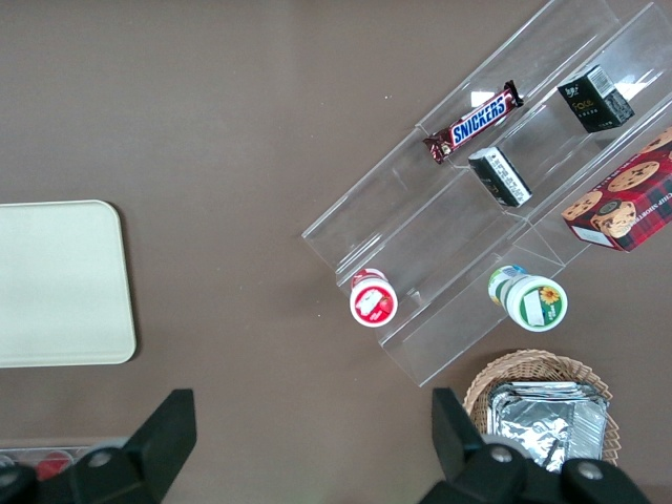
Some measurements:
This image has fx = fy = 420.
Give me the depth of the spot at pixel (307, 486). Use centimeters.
67.8cm
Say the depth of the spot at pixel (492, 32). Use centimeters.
56.4cm
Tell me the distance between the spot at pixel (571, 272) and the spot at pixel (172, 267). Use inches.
23.2in
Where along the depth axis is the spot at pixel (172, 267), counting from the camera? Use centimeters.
62.3cm
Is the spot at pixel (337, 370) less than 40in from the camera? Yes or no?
yes
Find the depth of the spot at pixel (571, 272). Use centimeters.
61.5cm
